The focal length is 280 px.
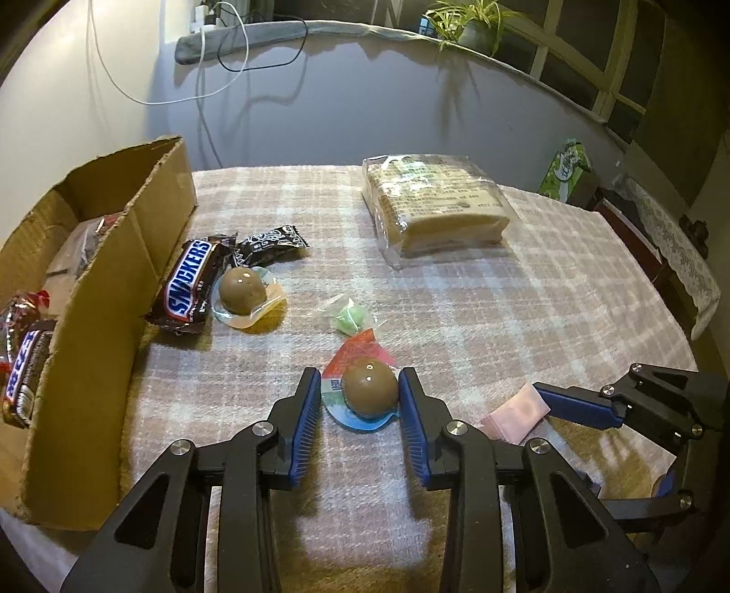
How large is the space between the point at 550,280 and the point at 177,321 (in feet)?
0.895

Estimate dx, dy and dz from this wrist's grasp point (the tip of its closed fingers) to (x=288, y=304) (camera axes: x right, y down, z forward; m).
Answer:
(-0.040, -0.035, 0.024)

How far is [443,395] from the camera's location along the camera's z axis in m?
0.132

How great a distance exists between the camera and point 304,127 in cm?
56.3

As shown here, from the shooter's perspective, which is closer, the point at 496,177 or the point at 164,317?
the point at 164,317

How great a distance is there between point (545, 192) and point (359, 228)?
2.891ft

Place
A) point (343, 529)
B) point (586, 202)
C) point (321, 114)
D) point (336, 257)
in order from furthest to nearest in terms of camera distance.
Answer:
point (586, 202) > point (321, 114) > point (336, 257) > point (343, 529)

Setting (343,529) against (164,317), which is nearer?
(343,529)

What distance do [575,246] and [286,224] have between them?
1.015ft

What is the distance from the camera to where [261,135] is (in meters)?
0.556

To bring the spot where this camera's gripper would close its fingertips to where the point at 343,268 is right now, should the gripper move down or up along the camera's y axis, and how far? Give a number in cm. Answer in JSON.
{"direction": "up", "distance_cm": 5.7}

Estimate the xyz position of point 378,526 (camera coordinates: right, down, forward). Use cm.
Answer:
(0.8, 9.2, 8.9)

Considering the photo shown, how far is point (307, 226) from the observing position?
198mm

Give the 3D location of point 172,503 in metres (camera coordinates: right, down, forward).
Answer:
(-0.045, 0.048, 0.043)

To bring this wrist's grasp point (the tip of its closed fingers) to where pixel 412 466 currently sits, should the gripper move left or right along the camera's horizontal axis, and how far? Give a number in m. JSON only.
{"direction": "right", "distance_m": 0.023}

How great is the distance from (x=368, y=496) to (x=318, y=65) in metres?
0.698

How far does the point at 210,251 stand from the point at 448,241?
161mm

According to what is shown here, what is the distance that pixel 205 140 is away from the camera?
1.721 ft

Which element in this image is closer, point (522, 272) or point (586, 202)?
point (522, 272)

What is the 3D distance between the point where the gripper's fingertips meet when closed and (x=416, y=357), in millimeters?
34

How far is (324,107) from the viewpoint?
0.530 m

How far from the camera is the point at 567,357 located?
155 mm

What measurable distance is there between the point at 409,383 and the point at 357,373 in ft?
0.075

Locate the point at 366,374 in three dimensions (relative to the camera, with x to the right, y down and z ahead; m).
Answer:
(0.003, 0.029, 0.115)

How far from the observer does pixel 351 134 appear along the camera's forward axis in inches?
23.45

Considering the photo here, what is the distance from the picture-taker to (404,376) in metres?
0.112

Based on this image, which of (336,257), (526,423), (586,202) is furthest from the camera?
(586,202)
